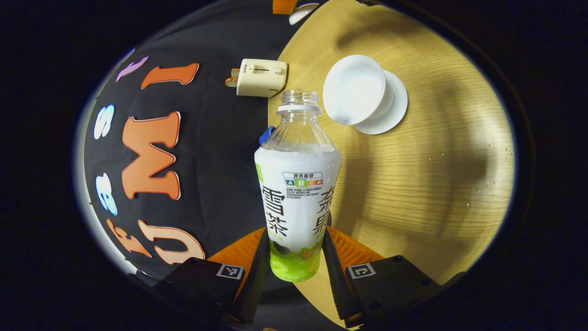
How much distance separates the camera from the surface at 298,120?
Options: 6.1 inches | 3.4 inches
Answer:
3.4 inches
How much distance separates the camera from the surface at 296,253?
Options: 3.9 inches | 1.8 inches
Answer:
3.9 inches
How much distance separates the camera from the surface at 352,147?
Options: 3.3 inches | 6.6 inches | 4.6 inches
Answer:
6.6 inches
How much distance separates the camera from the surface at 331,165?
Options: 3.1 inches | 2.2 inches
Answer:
3.1 inches
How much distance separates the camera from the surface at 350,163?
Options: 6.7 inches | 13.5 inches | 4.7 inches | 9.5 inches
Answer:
6.7 inches
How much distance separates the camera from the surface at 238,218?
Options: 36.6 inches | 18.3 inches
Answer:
18.3 inches
